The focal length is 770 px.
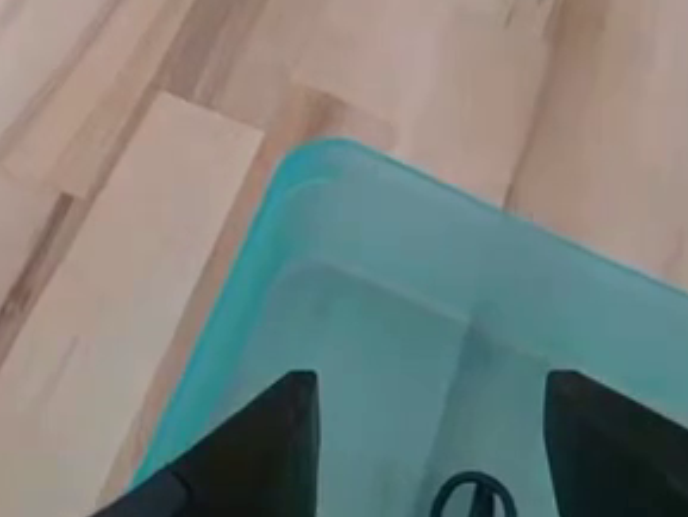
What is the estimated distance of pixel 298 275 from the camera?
0.27m

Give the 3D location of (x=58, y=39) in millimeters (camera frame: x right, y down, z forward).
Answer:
(-104, -80, 285)

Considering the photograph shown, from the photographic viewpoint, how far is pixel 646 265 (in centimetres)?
29.6

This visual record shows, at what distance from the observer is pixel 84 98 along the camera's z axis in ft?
0.91

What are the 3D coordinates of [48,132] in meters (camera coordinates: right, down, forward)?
(-0.102, -0.044, 0.272)

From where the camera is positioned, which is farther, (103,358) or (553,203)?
(553,203)

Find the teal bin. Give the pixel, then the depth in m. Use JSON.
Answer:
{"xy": [313, 270], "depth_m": 0.270}

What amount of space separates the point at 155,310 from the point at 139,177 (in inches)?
1.94

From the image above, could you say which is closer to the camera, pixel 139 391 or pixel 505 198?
pixel 139 391

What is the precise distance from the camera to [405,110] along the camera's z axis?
0.989ft

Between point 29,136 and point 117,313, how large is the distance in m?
0.07

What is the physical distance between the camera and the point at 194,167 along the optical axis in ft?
0.91

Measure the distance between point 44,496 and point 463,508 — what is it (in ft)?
0.43

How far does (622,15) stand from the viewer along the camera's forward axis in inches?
13.40

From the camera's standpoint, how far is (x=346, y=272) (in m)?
0.27

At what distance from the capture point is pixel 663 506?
0.235 feet

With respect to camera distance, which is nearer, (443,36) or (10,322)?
(10,322)

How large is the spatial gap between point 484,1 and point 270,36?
9.5 cm
